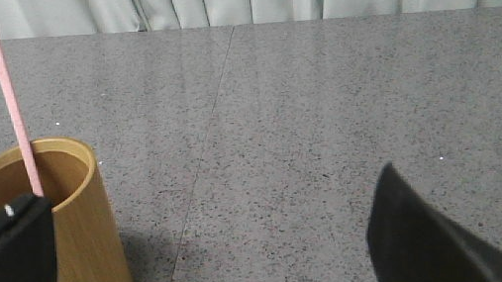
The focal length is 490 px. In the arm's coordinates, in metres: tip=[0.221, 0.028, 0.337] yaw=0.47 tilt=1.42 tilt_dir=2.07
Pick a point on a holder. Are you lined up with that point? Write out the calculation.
Holder: pixel (73, 261)
Where the gripper would land, going straight down: below the image
Offset right in the image ≈ -0.104 m
Offset up in the image ≈ 0.119 m
Image right, in the arm's axes = (cos(yaw), sin(yaw)) = (cos(0.47), sin(0.47)) = (0.892, 0.453)
Image up, in the arm's axes = (-sin(yaw), cos(yaw)) = (-0.453, 0.892)
Move = offset right × image right + offset up × image up = -0.104 × (0.892, 0.453) + 0.119 × (-0.453, 0.892) = (-0.147, 0.059) m
Goal = tip + move = (0.221, 0.028) + (-0.147, 0.059) = (0.074, 0.087) m
Length of the move = √((-0.147)² + 0.059²) = 0.158 m
Lined up (within 0.02 m)? 0.158 ≥ 0.02, so no
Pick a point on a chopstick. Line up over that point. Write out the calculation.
Chopstick: pixel (12, 108)
Where the gripper would land, going straight down: below the image
Offset right in the image ≈ -0.127 m
Offset up in the image ≈ 0.165 m
Image right, in the arm's axes = (cos(yaw), sin(yaw)) = (cos(0.47), sin(0.47)) = (0.892, 0.453)
Image up, in the arm's axes = (-sin(yaw), cos(yaw)) = (-0.453, 0.892)
Move = offset right × image right + offset up × image up = -0.127 × (0.892, 0.453) + 0.165 × (-0.453, 0.892) = (-0.188, 0.090) m
Goal = tip + move = (0.221, 0.028) + (-0.188, 0.090) = (0.033, 0.118) m
Length of the move = √((-0.188)² + 0.090²) = 0.208 m
Lined up before moving (within 0.02 m)? 0.208 ≥ 0.02, so no
